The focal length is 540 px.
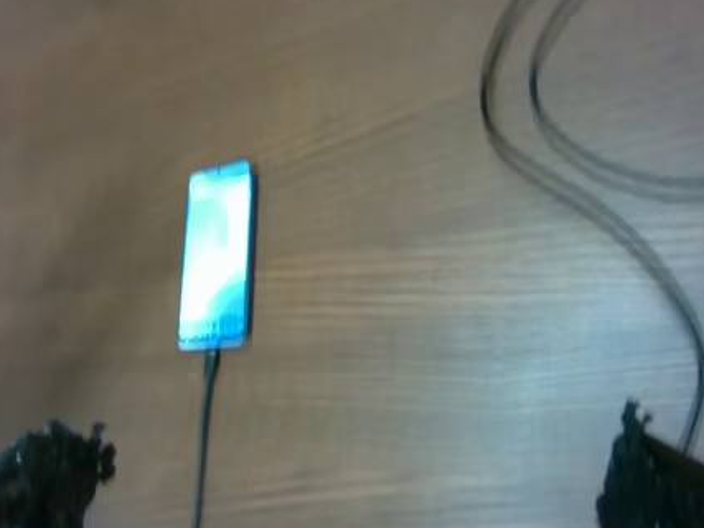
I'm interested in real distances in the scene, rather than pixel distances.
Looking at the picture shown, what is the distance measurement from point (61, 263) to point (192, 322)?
217 mm

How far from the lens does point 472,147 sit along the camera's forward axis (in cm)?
40.1

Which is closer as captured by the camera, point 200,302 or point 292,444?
point 292,444

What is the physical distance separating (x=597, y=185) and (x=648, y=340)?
105 mm

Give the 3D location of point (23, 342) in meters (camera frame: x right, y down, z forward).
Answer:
(-0.358, 0.086, 0.583)

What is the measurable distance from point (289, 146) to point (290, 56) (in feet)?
0.31

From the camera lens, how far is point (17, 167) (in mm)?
672

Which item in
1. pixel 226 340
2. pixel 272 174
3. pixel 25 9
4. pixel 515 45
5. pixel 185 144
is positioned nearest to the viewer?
pixel 515 45

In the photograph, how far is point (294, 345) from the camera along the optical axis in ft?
1.41

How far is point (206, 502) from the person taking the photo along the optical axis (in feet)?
1.41

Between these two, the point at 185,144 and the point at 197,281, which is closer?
the point at 197,281

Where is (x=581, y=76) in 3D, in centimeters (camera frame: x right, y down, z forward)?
(16.3, -13.3, 37.7)

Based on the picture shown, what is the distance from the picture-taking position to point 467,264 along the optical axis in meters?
0.38

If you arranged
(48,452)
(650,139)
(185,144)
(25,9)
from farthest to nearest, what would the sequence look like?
(25,9), (185,144), (650,139), (48,452)

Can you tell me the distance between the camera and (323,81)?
481mm

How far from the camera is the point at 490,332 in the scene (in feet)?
1.19

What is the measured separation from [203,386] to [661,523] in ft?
1.38

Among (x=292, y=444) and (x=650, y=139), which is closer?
(x=650, y=139)

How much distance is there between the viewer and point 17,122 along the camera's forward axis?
0.70 metres

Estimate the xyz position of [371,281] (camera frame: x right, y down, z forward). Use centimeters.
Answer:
(1.5, 1.3, 41.2)

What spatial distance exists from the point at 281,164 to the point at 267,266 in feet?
0.31

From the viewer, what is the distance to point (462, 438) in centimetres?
35.5

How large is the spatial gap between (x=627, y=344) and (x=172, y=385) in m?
0.36
